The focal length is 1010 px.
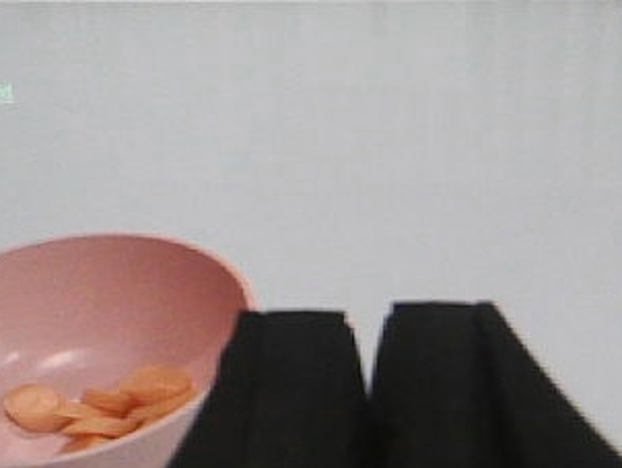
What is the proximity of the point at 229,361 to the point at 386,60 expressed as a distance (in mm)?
653

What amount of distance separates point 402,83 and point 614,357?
32.1 cm

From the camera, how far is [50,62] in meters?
0.770

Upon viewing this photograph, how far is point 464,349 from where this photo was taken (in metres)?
0.108

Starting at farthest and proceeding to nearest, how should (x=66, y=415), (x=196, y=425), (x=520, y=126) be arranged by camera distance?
(x=520, y=126)
(x=66, y=415)
(x=196, y=425)

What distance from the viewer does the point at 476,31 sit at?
0.790 metres

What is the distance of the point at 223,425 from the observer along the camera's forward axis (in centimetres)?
9.5

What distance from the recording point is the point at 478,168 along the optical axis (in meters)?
0.587

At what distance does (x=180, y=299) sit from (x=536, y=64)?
409mm

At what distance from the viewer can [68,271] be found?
0.413 m

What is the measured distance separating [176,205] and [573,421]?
48.4 centimetres

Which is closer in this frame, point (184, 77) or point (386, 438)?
point (386, 438)

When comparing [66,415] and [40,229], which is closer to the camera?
[66,415]

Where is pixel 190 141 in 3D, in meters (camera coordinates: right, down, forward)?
(-0.075, -0.058, 0.634)

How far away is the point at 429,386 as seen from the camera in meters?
0.103

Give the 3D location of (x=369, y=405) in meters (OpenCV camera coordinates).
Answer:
(0.006, 0.017, 0.108)

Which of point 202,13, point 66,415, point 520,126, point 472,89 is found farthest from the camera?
point 202,13

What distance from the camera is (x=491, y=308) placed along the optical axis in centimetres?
11.5

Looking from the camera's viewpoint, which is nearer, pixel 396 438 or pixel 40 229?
pixel 396 438

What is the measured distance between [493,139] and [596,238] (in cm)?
12.5

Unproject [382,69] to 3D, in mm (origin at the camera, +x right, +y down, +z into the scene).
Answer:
(52, -120, 729)

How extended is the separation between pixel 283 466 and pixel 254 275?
0.408 metres

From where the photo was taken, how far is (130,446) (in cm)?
31.0
